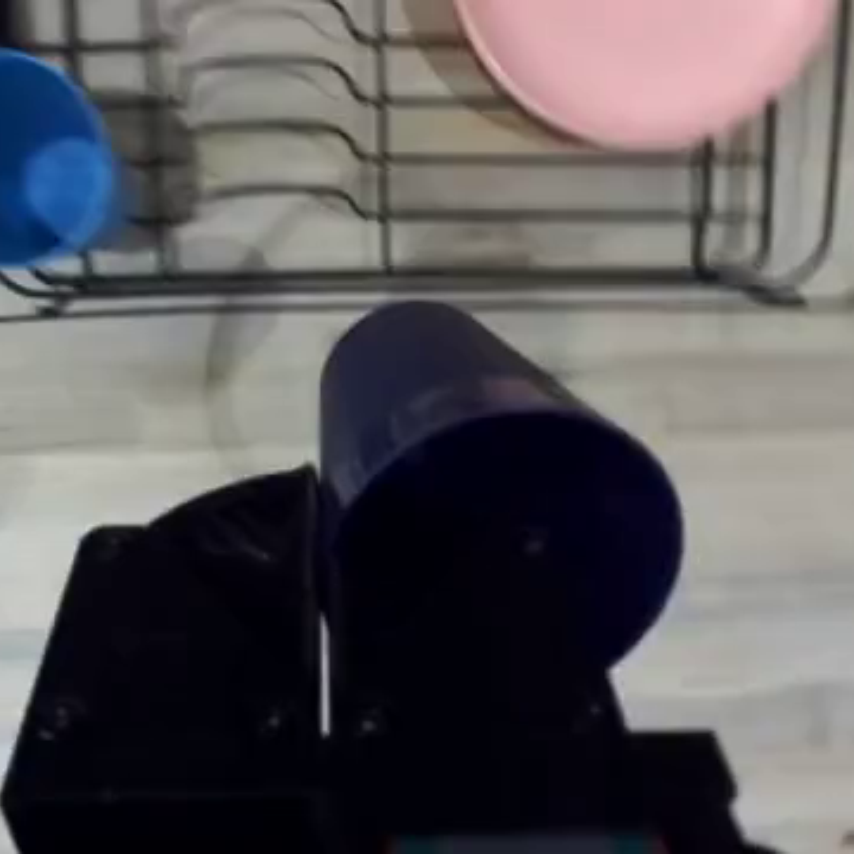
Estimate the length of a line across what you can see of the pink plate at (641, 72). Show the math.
Actual size ≈ 13.7 cm
Edges: (494, 74), (798, 74)
Size in the image = 798 - 494 = 304 px
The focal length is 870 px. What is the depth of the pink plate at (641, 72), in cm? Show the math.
Distance = focal length × actual size / size in the image = 870 × 13.7 / 304 = 39.2 cm
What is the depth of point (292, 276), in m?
0.441
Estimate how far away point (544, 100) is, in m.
0.393
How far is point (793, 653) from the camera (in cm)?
48.8
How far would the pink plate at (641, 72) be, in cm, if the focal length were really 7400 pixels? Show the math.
Distance = focal length × actual size / size in the image = 7400 × 13.7 / 304 = 333.5 cm
